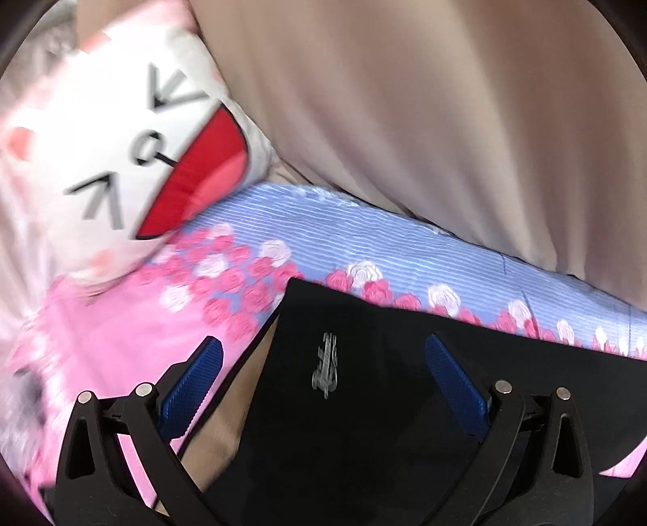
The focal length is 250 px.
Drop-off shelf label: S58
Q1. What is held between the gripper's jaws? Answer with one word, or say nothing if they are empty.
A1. Nothing

Q2. Need the farther of the surface at <326, 89> and the beige cover @ <445, 121> from the camera.
A2. The surface at <326, 89>, I'd say.

Q3. Camera distance of the surface at <146, 312>, in mm? Roughly is fine.
A3. It's about 211 mm away.

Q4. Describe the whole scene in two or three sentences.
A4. A folded black cloth with a beige section and a small silvery design lies on a pink and blue sheet printed with roses. A white pillow with a cartoon face and a big red mouth is at the upper left, and a large beige fabric item fills the upper right. Two dark jaws with blue pads reach in from the bottom.

Q5. What's the distance from my viewpoint to the spot @ <364, 405>, in mm? Roughly is fine.
A5. Looks like 161 mm.

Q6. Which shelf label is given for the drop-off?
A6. Shelf S58

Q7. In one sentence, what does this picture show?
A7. It shows a black cloth lying on a rose-patterned sheet, with a smiling-face pillow and a large beige fabric item behind it.

Q8. Estimate depth: the surface at <480, 304>. [mm] Roughly is fine.
A8. Estimated at 220 mm.

